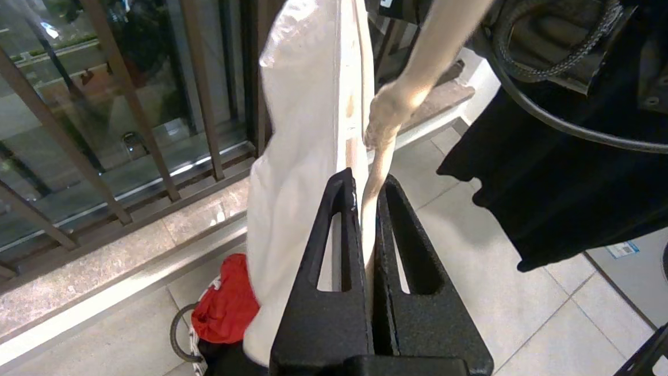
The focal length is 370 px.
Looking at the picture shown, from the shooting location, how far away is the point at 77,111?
66.2 cm

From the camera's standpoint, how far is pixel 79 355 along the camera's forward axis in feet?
3.389

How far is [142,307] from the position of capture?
1.125m

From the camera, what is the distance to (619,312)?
145.8cm

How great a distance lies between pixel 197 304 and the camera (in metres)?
0.865

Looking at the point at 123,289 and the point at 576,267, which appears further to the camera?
the point at 576,267

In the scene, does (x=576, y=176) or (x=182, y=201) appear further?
(x=182, y=201)

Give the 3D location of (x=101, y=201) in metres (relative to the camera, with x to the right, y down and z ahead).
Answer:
(-0.575, 0.033, 0.903)

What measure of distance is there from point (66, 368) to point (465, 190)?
1484 millimetres

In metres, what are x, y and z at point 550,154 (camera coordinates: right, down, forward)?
(0.389, -0.059, 0.676)

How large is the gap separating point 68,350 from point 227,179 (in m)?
0.675

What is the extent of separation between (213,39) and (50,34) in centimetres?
27.4

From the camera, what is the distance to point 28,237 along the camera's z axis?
837 mm

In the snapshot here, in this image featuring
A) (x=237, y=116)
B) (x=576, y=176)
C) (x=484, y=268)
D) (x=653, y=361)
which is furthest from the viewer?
(x=484, y=268)

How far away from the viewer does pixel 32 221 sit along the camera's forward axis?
74.7cm

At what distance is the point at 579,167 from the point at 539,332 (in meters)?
0.960

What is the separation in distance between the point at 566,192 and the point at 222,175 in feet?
2.666

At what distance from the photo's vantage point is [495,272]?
55.78 inches

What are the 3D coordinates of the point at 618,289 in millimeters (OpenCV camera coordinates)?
(1132, 405, 1481)

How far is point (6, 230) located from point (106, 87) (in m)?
0.422

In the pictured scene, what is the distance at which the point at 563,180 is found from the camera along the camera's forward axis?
67.2cm

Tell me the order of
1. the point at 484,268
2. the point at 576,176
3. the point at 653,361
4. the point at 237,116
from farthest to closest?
the point at 484,268 > the point at 237,116 > the point at 576,176 > the point at 653,361
